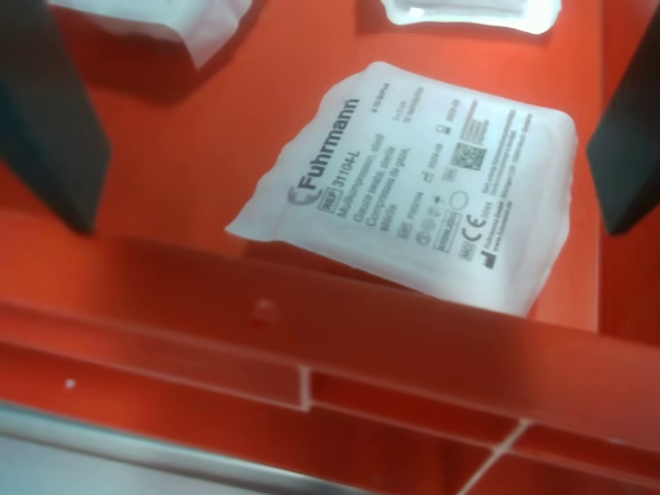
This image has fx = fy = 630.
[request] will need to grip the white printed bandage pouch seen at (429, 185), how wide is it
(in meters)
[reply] roughly 0.08 m
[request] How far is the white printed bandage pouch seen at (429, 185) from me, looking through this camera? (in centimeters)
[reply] It's roughly 17 cm from the lens.
